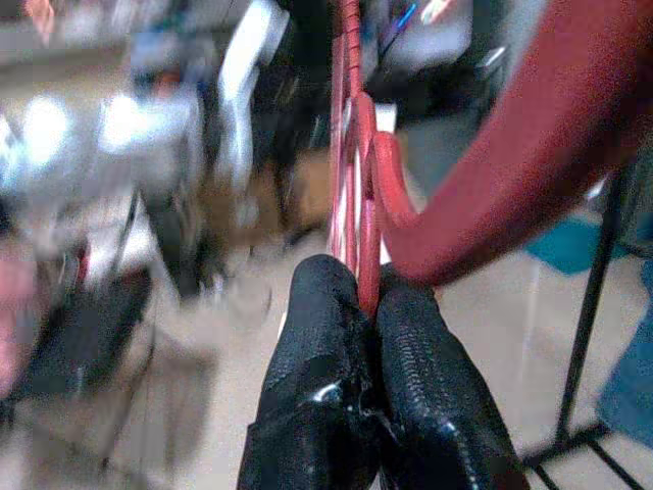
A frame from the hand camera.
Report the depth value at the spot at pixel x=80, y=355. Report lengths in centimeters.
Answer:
87.5
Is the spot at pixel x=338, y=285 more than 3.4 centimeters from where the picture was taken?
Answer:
yep
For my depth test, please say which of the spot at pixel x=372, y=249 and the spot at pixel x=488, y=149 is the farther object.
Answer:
spot at pixel x=372, y=249
